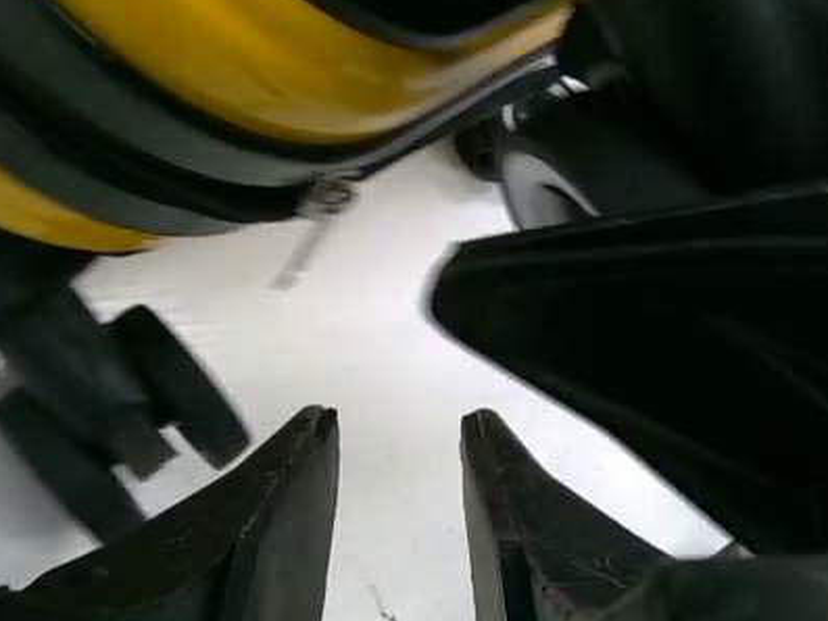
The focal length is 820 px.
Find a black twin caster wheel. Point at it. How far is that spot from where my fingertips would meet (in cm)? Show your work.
Where the fingertips would meet: pixel (399, 421), depth ≈ 14.9 cm
Black twin caster wheel: pixel (99, 394), depth ≈ 20.8 cm
Forward = object depth - fingertip depth = 20.8 - 14.9 = 5.9 cm
Right of the fingertips ≈ -7.9 cm
Down from the fingertips ≈ 0.0 cm
Distance = √(forward² + right² + down²) = √(5.9² + (-7.9)² + 0.0²) = 9.9 cm
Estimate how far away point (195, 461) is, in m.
0.278
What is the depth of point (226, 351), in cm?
29.9
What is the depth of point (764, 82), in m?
0.098
